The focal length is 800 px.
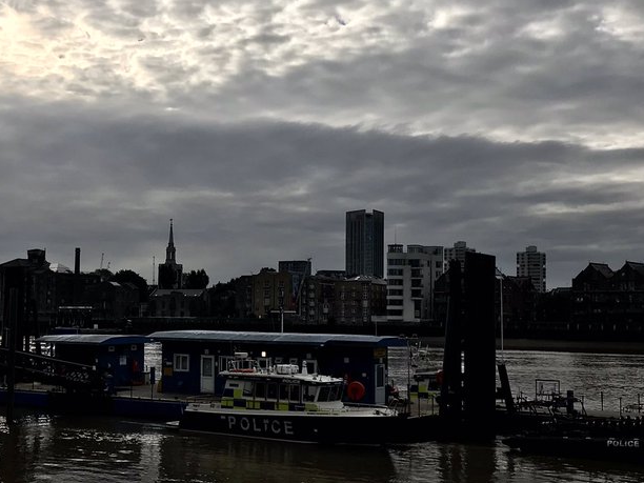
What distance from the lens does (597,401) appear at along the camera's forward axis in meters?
59.3

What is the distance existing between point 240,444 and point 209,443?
1604 millimetres

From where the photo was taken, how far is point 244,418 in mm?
38468

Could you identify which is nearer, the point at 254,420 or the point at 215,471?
the point at 215,471

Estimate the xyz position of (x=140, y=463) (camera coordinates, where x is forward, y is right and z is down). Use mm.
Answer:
(33067, -7748, 9526)

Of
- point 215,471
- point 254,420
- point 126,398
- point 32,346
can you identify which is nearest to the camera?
point 215,471

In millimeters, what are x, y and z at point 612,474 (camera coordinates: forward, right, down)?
(34448, 11908, 9717)

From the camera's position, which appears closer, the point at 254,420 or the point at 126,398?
the point at 254,420

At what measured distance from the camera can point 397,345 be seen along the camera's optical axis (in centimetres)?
4135

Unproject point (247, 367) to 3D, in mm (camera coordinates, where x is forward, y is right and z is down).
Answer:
(41550, -3946, 6703)

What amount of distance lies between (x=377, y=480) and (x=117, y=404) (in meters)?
19.4

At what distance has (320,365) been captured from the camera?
43.4m

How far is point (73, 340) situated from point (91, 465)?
65.8ft

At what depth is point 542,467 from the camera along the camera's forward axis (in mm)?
35454

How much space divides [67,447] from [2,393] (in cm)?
1560

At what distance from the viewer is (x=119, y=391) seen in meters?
47.8

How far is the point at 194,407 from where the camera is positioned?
40208 mm

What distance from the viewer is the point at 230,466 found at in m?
33.0

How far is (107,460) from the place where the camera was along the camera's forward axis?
3360 centimetres

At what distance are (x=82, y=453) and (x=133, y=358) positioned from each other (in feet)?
54.4

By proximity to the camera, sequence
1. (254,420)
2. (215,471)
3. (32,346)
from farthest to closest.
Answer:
(32,346) > (254,420) > (215,471)

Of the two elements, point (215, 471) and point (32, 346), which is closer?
point (215, 471)

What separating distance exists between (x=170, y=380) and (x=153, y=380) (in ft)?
19.4
